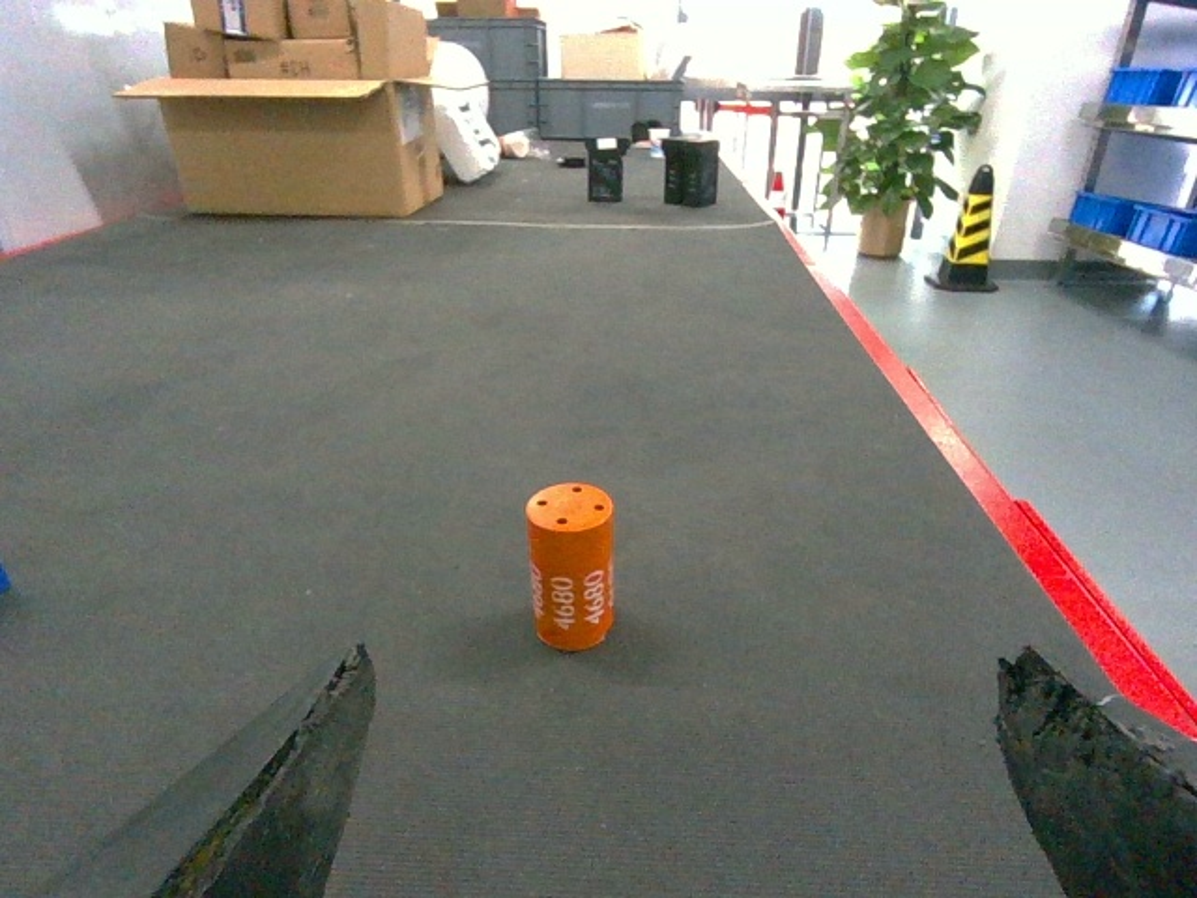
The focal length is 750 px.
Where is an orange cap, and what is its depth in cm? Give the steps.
Location: (571, 567)
Edges: (569, 481), (569, 651)
Apparent span = 651 - 481 = 170 px
Physical span ~ 9.1 cm
Distance from the camera = focal length * physical span / apparent span = 750 * 9.1 / 170 = 40.1 cm
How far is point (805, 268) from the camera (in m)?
1.132
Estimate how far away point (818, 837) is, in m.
0.307
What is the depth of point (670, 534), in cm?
50.3
